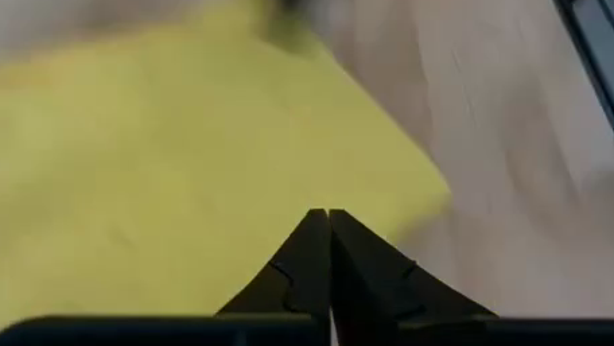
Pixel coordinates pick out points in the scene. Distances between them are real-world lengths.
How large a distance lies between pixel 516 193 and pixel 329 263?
8.08 inches

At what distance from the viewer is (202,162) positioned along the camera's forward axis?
0.185 m

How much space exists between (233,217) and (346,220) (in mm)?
88

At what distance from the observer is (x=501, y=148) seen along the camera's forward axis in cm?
26.4

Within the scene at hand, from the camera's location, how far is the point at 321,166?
20.6 cm

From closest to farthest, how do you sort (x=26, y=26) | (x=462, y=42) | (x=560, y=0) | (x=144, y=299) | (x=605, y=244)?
(x=144, y=299), (x=26, y=26), (x=605, y=244), (x=462, y=42), (x=560, y=0)

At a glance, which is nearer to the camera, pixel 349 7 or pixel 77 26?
pixel 77 26

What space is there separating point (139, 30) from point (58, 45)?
37 mm

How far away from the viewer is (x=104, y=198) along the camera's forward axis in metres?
0.162

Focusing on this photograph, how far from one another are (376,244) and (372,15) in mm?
239

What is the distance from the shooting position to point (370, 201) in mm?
205

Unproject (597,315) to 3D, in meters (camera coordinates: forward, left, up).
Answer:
(0.222, -0.144, -0.071)

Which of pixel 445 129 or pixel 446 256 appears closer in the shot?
pixel 446 256

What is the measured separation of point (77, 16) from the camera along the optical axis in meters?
0.205

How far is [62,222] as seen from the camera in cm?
15.2

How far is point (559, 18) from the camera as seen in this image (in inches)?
15.34

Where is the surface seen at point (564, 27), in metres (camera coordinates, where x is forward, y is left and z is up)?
(0.383, -0.226, 0.128)
